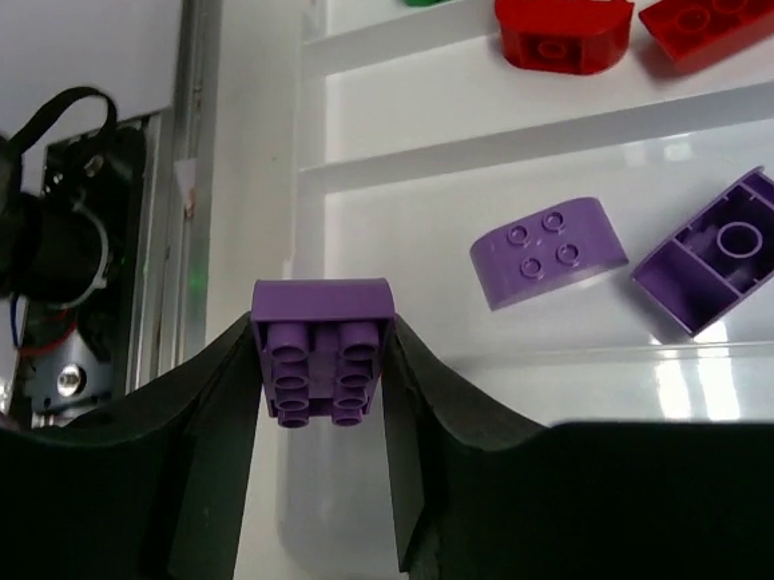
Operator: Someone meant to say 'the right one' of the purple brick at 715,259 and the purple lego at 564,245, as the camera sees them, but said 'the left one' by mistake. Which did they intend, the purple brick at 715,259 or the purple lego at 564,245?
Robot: The purple brick.
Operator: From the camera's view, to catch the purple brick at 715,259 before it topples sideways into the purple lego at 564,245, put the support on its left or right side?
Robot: Left.
